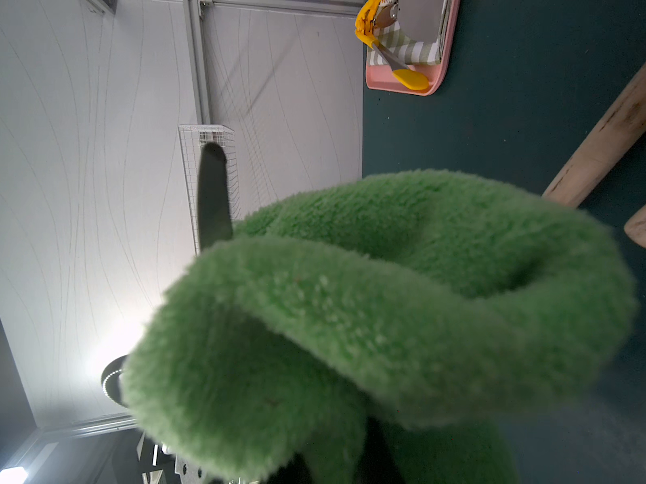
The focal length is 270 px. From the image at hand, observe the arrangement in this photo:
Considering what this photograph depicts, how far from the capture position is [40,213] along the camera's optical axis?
2.106 ft

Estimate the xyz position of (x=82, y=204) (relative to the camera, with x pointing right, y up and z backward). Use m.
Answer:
(-0.580, 0.084, -0.652)

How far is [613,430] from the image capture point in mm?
202

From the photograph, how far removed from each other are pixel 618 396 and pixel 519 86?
0.252 meters

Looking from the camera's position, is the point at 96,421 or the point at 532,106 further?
the point at 96,421

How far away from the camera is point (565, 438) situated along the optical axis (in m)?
0.236

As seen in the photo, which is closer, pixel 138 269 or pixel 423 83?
pixel 423 83

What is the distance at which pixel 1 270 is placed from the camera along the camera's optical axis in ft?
2.147

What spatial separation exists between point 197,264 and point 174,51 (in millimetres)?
738

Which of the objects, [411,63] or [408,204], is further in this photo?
[411,63]

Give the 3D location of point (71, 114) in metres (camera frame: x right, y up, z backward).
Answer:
(-0.561, 0.266, -0.600)

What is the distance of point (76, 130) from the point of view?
0.610 m

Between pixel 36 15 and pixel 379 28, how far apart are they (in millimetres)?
696

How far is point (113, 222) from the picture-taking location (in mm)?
674

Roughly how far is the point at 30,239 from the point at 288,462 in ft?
2.993

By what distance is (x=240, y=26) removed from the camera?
62.5 centimetres

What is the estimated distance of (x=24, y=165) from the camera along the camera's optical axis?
61.0 centimetres
